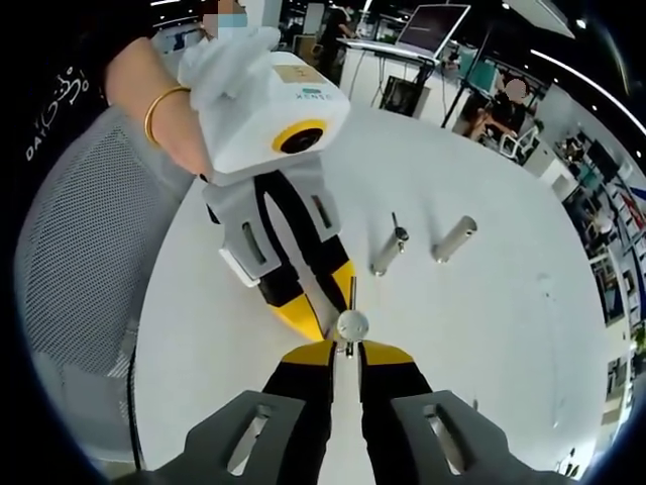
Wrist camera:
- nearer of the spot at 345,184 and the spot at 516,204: the spot at 345,184
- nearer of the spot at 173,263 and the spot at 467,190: the spot at 173,263
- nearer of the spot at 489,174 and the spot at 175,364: the spot at 175,364
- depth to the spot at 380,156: 325 millimeters
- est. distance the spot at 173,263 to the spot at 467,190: 453 millimeters
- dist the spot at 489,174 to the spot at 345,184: 380 millimeters
